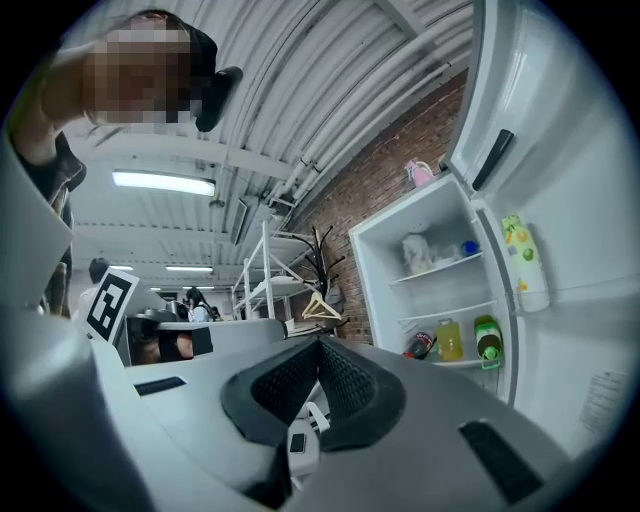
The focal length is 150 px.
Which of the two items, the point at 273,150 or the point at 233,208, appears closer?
the point at 273,150

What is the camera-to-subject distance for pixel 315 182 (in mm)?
1611

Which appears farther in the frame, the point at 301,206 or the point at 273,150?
the point at 301,206

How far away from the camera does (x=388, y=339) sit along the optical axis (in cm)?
54.0

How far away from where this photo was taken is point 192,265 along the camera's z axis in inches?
147.87

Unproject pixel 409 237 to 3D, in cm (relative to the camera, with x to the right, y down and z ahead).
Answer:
(42.3, -10.0, 65.2)

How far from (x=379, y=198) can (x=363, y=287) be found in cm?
90.9

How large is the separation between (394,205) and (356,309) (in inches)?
40.77

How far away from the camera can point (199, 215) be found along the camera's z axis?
2.275 meters

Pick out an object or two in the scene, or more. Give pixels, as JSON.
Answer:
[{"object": "yellow-labelled bottle", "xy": [525, 264]}]

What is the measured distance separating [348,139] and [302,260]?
5.065ft

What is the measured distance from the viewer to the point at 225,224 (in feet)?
8.917

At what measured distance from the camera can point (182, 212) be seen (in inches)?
81.62

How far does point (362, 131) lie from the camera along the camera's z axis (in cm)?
107.6

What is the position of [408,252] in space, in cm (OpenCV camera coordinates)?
(43.3, -3.0, 68.0)

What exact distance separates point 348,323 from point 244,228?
2.274 m

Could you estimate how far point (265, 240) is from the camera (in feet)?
4.261

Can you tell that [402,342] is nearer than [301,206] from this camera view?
Yes
